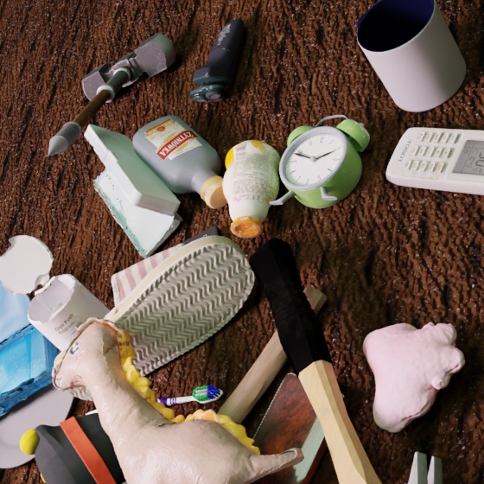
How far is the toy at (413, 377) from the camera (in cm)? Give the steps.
Edges: (399, 323), (399, 431)
Actual size across the view ≈ 9.4 cm
Size in pixels = 431 - 323 = 108 px
Focal length ≈ 790 px
Depth = focal length · actual size / size in pixels = 790 · 9.4 / 108 = 68.8 cm
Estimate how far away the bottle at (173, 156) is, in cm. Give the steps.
Edges: (144, 125), (225, 205)
Actual size across the view ≈ 14.0 cm
Size in pixels = √((225 - 144)² + (205 - 125)²) = 114 px
Depth = focal length · actual size / size in pixels = 790 · 14.0 / 114 = 97.0 cm
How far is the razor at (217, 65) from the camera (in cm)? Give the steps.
Edges: (233, 19), (205, 102)
Actual size across the view ≈ 11.4 cm
Size in pixels = √((233 - 205)² + (102 - 19)²) = 88 px
Depth = focal length · actual size / size in pixels = 790 · 11.4 / 88 = 102.3 cm
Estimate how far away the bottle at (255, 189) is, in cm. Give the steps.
Edges: (252, 140), (250, 238)
Actual size across the view ≈ 11.0 cm
Size in pixels = √((252 - 250)² + (238 - 140)²) = 98 px
Depth = focal length · actual size / size in pixels = 790 · 11.0 / 98 = 88.7 cm
